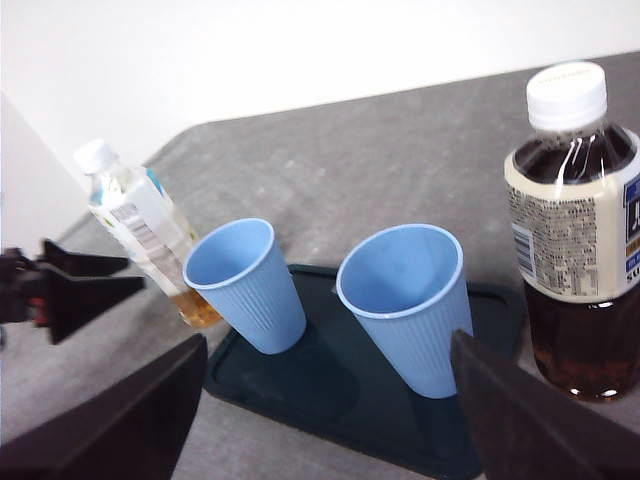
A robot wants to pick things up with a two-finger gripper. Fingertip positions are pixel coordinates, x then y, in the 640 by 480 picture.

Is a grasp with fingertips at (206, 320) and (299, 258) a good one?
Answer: Yes

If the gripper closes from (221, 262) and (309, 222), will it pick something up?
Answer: No

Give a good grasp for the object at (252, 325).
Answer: [[199, 304], [287, 244]]

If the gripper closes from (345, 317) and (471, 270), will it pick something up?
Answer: Yes

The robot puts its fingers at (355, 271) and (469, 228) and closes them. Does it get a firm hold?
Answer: No

